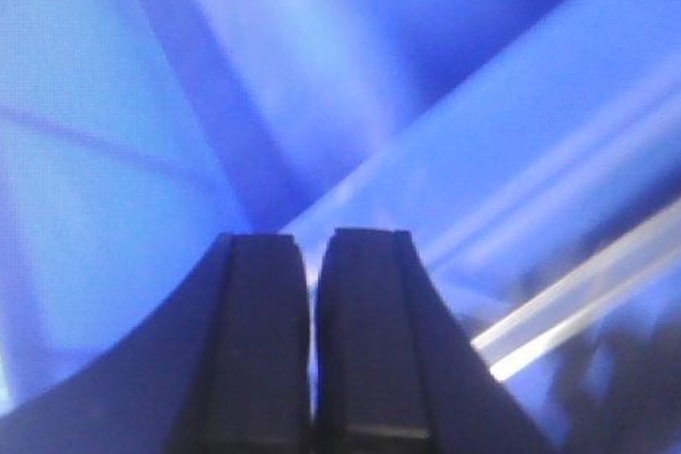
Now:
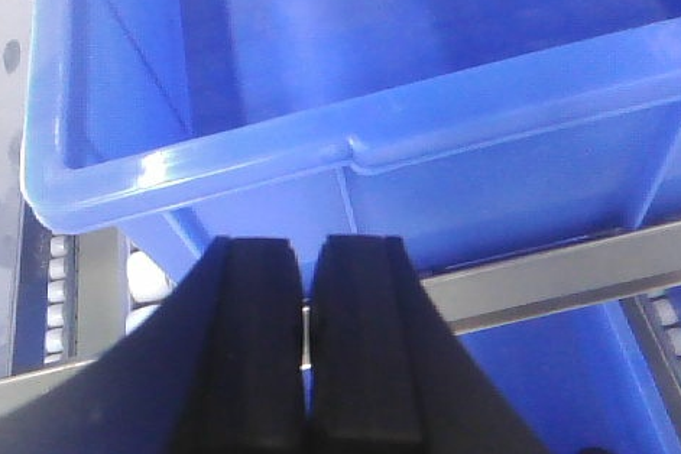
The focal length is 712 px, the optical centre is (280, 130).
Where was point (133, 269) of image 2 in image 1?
hidden
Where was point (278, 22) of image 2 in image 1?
[275, 30]
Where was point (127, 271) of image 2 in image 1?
hidden
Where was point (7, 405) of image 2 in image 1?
out of view
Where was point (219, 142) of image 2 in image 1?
hidden
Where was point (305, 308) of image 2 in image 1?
on the gripper
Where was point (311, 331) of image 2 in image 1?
on the gripper
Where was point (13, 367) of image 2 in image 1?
out of view
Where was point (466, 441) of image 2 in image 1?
on the gripper
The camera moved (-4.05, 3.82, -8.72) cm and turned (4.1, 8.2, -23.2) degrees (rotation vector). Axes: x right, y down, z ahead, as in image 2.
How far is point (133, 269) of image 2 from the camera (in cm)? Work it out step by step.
Same point in image 1: hidden, so can't triangulate
Depth ≈ 41.9 cm
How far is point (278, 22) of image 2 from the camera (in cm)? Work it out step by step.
Same point in image 1: (275, 30)
Lens distortion: small
Without the rotation = (275, 30) rotated by (-4.1, -8.2, 23.2) degrees = (205, 65)
Parallax in x = 205 - 278 = -73 px
Pixels from centre = 205 - 280 = -75 px
Depth = (focal length * move right - pixels from centre * move ahead) / parallax = (712 * (-4.05) - (-75) * (-8.72)) / (-73) = (-2883.6 - 654) / (-73) = -3537.6 / (-73) = 48.5 cm
